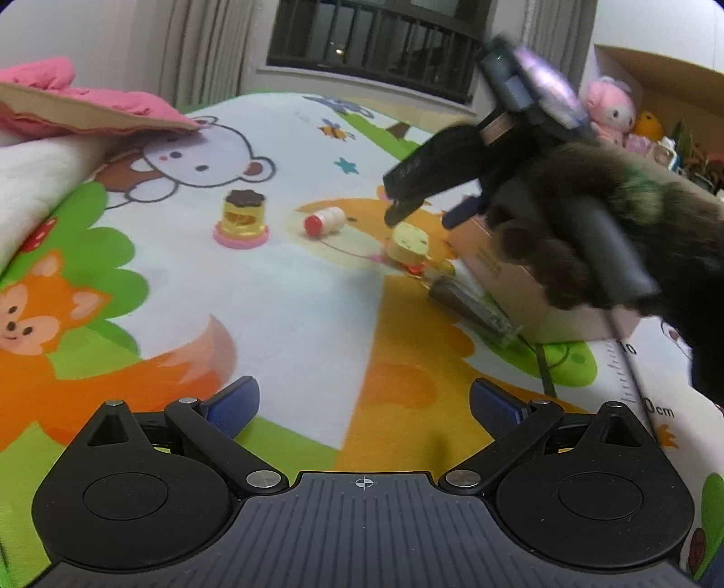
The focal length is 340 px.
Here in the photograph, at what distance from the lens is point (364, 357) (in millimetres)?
218

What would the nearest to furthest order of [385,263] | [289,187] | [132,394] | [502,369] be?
[132,394] < [502,369] < [385,263] < [289,187]

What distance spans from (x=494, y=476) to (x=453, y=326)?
212 millimetres

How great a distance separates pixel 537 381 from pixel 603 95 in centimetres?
167.8

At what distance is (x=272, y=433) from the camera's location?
0.518 ft

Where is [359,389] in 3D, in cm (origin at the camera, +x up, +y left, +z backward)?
(-5.4, 0.3, -19.4)

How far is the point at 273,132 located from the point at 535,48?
224.6cm

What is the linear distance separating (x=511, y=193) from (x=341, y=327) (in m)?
0.150

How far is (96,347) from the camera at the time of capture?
0.165 meters

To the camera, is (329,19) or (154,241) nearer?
(154,241)

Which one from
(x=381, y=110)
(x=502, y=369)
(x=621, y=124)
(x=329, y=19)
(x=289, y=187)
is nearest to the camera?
(x=502, y=369)

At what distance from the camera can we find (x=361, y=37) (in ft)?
5.457

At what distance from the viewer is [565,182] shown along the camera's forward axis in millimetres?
165

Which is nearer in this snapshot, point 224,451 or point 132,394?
point 224,451

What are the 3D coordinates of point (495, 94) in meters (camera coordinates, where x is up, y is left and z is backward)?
(0.123, -0.079, -0.167)

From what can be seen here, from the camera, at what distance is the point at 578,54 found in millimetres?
1577

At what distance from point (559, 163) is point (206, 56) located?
6.523 ft

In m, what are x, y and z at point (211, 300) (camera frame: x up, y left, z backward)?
(-0.002, 0.112, -0.233)

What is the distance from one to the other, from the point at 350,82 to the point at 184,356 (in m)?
2.077

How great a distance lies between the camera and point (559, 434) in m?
0.080

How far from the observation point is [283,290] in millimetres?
261

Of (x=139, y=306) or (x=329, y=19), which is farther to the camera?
(x=329, y=19)

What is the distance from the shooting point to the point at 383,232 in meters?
0.394
